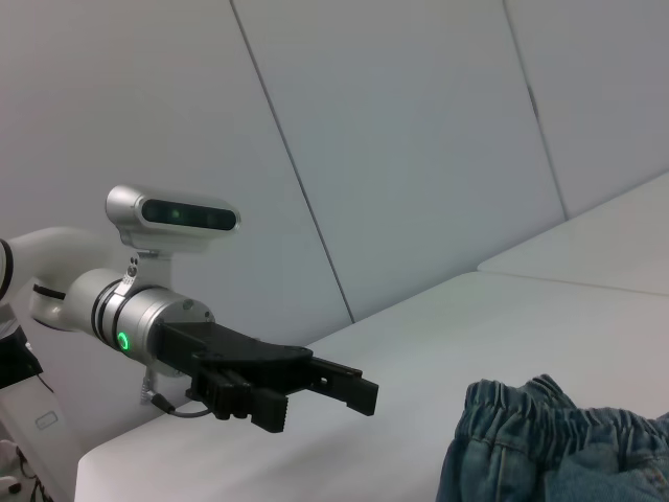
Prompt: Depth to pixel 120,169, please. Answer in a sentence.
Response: I'd estimate 78.4cm.

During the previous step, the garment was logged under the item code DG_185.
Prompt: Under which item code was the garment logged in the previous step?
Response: DG_185

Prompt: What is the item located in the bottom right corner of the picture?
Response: A blue denim garment with an elasticated waistband

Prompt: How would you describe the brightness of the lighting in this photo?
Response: Bright enough to see clearly

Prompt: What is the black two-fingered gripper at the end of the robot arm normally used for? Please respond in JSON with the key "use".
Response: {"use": "grasping and holding objects"}

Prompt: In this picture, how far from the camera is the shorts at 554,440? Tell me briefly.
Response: Maybe 35.5cm.

